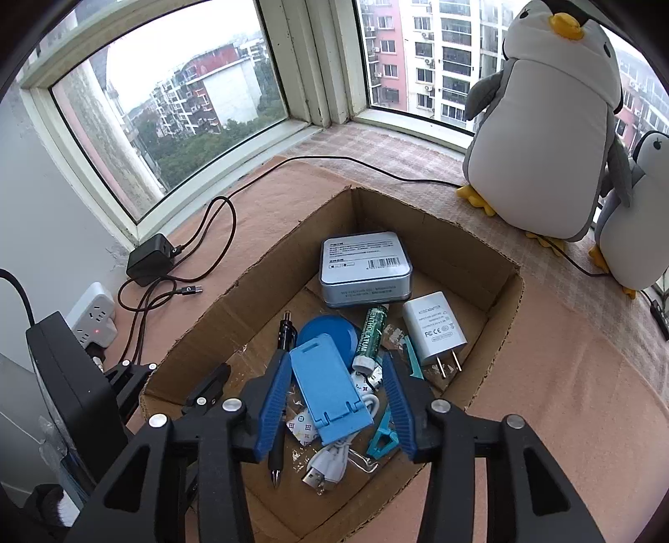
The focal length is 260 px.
Query: Picture a shutter sliding down over the image from the top. Which gets covered first: the teal clip or the round blue lid?
Result: The round blue lid
Query: If the photo is rotated 90 degrees clockwise, which ends up farther left: the teal clip or the Mentholatum lip balm?
Result: The teal clip
